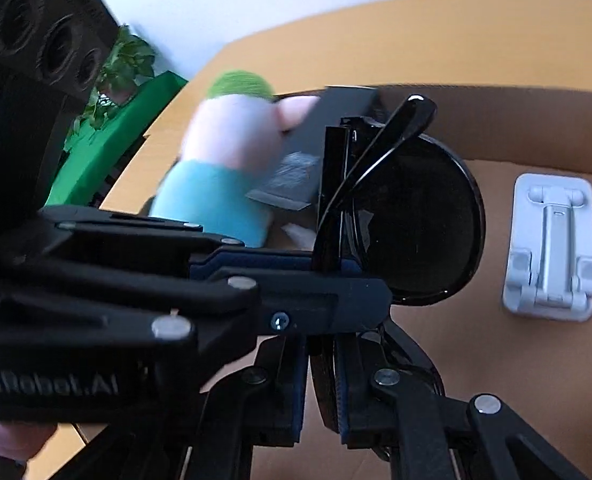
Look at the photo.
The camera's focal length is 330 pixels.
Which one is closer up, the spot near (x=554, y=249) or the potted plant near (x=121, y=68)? the spot near (x=554, y=249)
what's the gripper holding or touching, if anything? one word sunglasses
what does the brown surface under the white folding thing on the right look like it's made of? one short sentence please it looks like it's made of cardboard.
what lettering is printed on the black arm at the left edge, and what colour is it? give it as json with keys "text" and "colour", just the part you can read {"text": "Robot.AI", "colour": "white"}
